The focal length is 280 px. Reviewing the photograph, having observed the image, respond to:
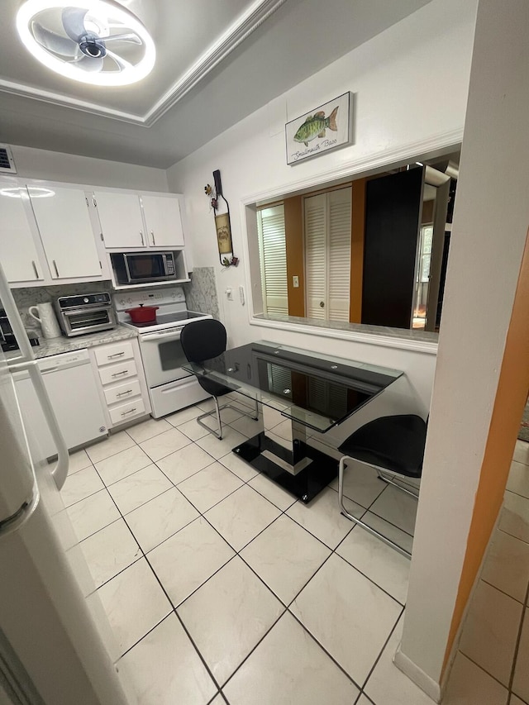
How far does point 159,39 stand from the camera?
1.40m

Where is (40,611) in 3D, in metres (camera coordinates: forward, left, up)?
(0.47, 0.38, -0.44)

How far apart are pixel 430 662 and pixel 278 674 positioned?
0.54 meters

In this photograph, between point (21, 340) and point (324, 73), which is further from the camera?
point (324, 73)

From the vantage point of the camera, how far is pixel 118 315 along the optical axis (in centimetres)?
293

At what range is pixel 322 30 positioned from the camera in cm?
138

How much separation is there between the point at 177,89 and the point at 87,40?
633 millimetres

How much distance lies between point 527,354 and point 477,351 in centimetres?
50

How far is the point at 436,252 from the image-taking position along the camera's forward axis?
2857mm

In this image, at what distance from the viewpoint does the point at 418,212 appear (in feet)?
7.89

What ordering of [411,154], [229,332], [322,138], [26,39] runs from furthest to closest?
1. [229,332]
2. [322,138]
3. [411,154]
4. [26,39]

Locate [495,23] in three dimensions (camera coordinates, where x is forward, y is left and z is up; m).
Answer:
(0.47, -0.39, 0.55)

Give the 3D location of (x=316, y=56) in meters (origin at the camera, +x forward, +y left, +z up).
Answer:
(1.56, -0.29, 1.66)

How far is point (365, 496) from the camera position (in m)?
1.78

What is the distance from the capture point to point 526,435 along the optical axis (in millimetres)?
2145

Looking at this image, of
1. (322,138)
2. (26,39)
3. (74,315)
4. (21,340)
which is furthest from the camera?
(74,315)

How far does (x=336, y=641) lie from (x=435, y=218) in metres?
3.50

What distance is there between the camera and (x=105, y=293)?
2.58 metres

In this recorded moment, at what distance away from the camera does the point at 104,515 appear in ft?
5.81

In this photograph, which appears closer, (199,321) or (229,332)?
(199,321)

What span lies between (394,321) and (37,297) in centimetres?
338

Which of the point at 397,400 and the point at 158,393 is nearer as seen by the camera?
the point at 397,400

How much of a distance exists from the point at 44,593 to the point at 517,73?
1.19 m
